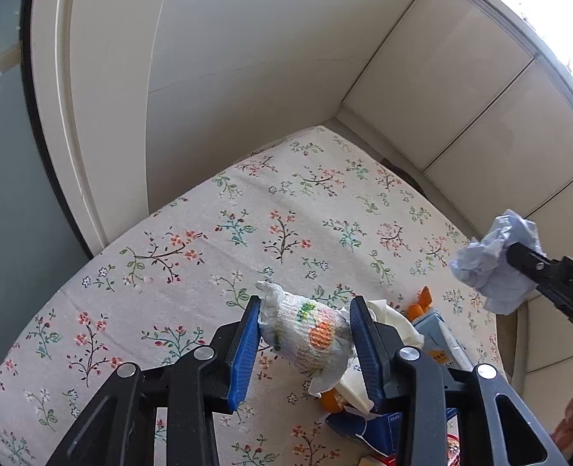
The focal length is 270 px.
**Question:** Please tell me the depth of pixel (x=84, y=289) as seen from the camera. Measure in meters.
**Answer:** 0.173m

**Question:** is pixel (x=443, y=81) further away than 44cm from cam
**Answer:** yes

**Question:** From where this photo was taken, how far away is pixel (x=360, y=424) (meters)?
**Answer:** 0.159m

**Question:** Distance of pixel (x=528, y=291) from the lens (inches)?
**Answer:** 5.0in

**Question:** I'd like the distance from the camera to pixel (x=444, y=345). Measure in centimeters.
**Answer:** 22.3cm

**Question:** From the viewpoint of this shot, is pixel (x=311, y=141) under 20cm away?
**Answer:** no

